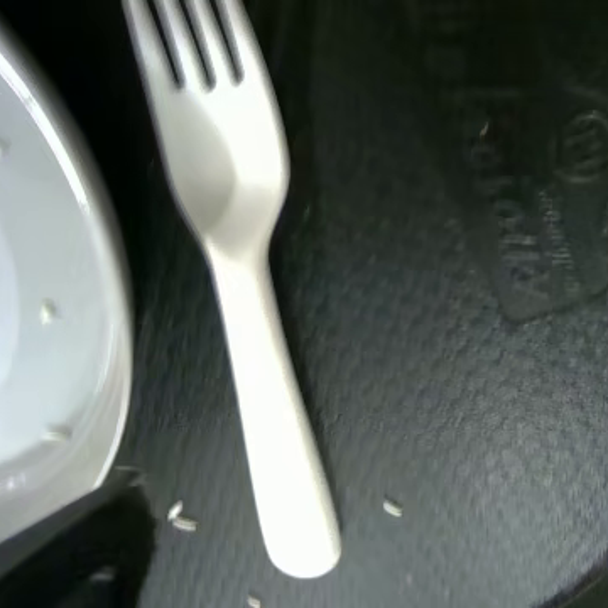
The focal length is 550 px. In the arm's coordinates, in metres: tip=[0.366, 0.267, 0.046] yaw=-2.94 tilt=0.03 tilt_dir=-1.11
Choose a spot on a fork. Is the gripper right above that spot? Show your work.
Fork: at (193, 39)
Going straight down, the gripper lands at: (387, 359)
Gap right in the picture ≈ -0.039 m
Gap up in the picture ≈ 0.075 m
Picture right, in the arm's axes = (cos(yaw), sin(yaw)) = (cos(-2.94), sin(-2.94)) = (-0.980, -0.200)
Picture up, in the arm's axes = (-sin(yaw), cos(yaw)) = (0.200, -0.980)
Move = gap right · picture right + gap up · picture up = -0.039 · (-0.980, -0.200) + 0.075 · (0.200, -0.980) = (0.053, -0.066) m
Goal = tip + move = (0.366, 0.267) + (0.053, -0.066) = (0.419, 0.201) m
Distance to move = √(0.053² + (-0.066)²) = 0.085 m
Lined up (within 0.02 m)? 0.085 ≥ 0.02, so no
